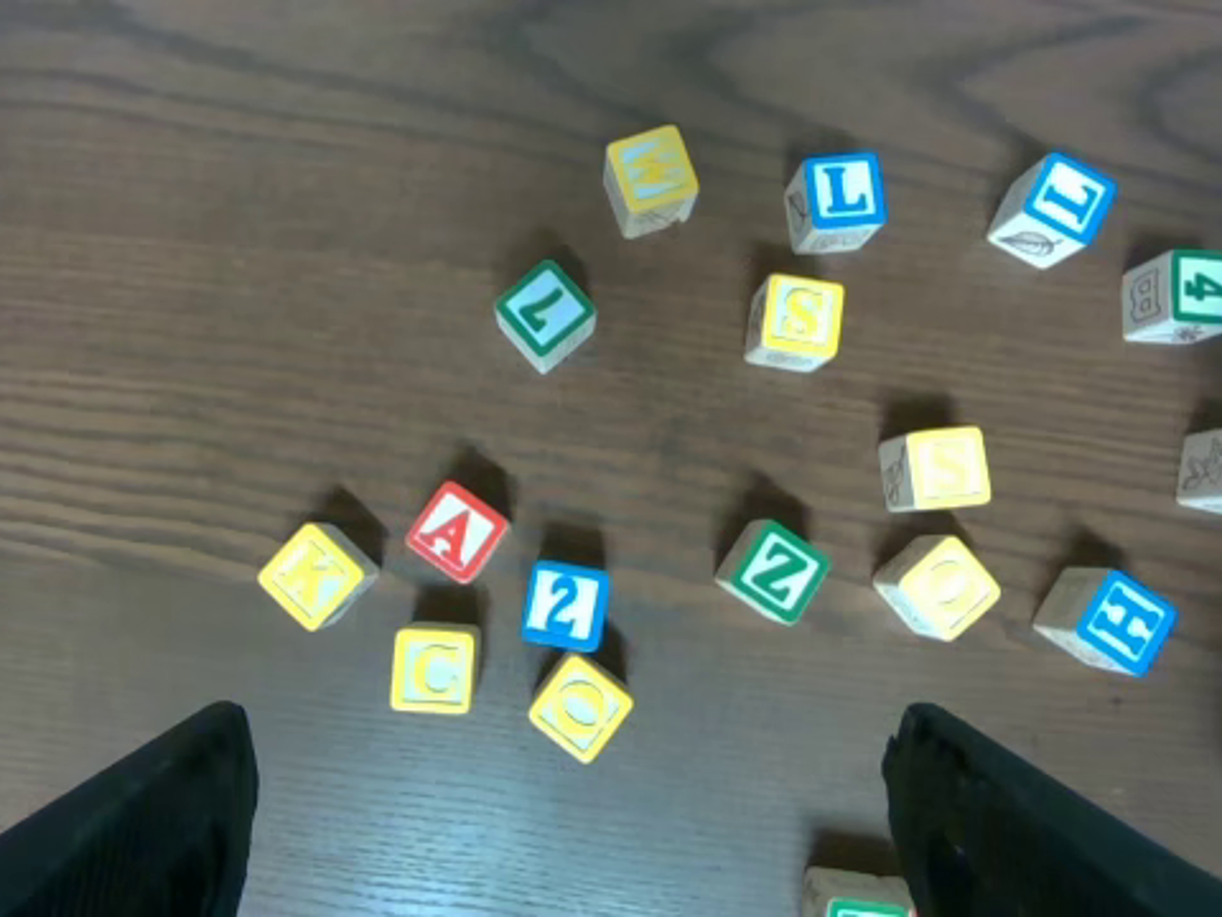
Quick check: width of the yellow-faced cube at (584, 701)?
(a) 0.8 cm
(b) 3.2 cm
(c) 1.6 cm
(d) 0.4 cm
(b) 3.2 cm
Quick check: width of the green-edged cube at (775, 569)?
(a) 1.6 cm
(b) 3.4 cm
(b) 3.4 cm
Give me the depth of the green-edged cube at (775, 569).
(a) 20.6 cm
(b) 31.4 cm
(b) 31.4 cm
